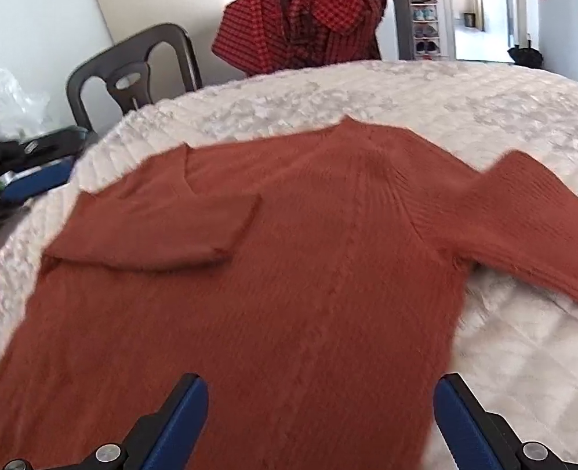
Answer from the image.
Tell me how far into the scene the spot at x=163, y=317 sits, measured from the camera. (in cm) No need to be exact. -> Approx. 20 centimeters.
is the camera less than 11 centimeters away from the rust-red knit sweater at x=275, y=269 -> No.
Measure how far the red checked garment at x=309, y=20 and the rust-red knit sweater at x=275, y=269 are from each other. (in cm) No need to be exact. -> Approx. 72 centimeters.
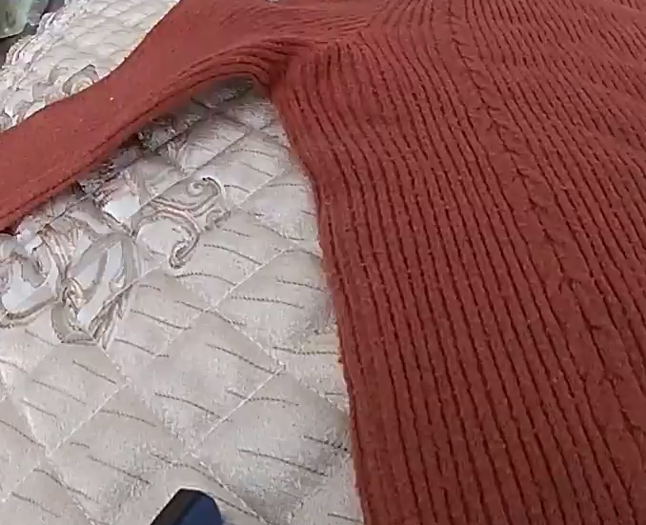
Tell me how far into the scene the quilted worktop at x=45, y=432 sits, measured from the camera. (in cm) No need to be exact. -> Approx. 14 centimeters.
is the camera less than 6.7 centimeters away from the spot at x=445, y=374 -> No.
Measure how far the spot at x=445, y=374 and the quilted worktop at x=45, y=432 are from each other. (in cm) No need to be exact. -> Approx. 11 centimeters.
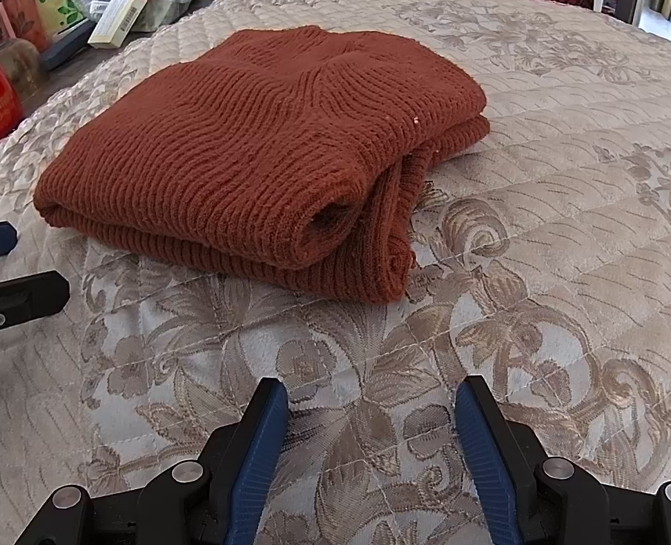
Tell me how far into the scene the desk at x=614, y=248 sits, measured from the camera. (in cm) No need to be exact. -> Approx. 15 centimeters.
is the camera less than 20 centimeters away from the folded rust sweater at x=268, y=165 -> Yes.
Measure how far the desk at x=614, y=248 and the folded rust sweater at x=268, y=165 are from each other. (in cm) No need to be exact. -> Approx. 14 centimeters.
